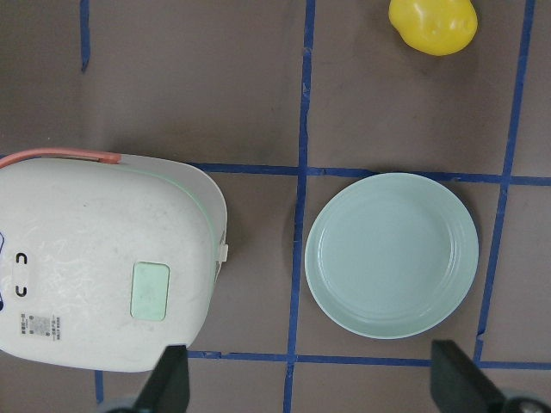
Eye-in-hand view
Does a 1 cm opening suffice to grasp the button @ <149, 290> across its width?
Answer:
no
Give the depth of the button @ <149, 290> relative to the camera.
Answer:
29.9 cm
